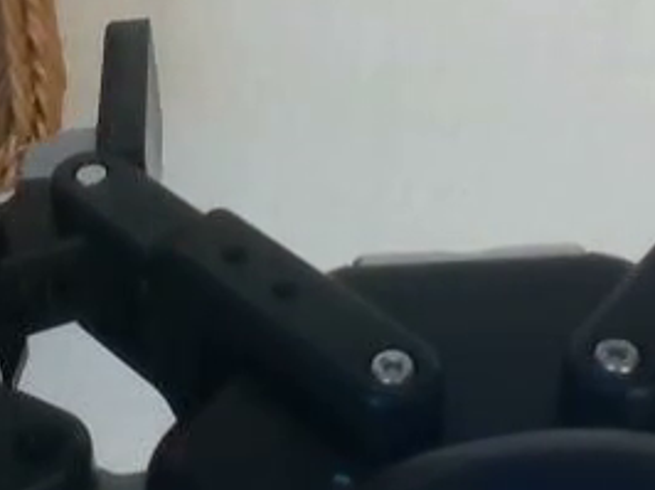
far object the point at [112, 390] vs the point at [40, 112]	The point at [112, 390]
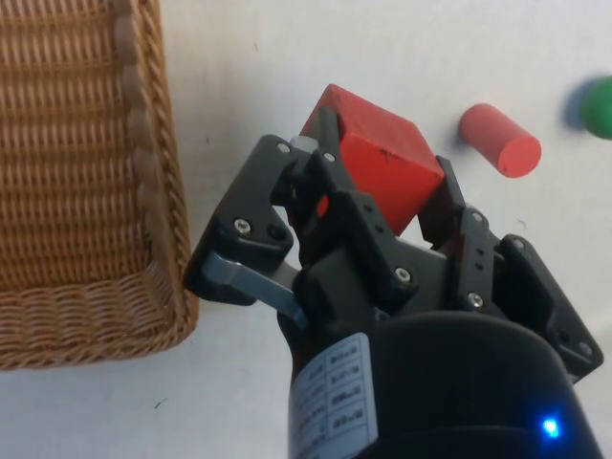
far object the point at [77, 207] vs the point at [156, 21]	The point at [77, 207]
